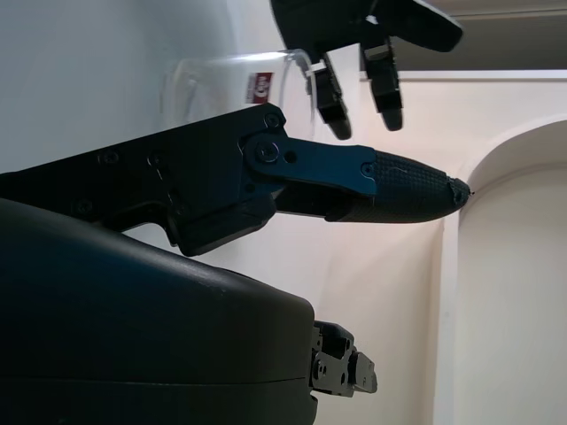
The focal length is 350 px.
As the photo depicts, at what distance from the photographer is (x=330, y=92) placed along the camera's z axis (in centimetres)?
31.3

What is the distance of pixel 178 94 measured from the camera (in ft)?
0.698

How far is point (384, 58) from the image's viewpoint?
283mm

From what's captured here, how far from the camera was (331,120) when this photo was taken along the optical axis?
34.0 centimetres

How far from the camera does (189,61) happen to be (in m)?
0.216
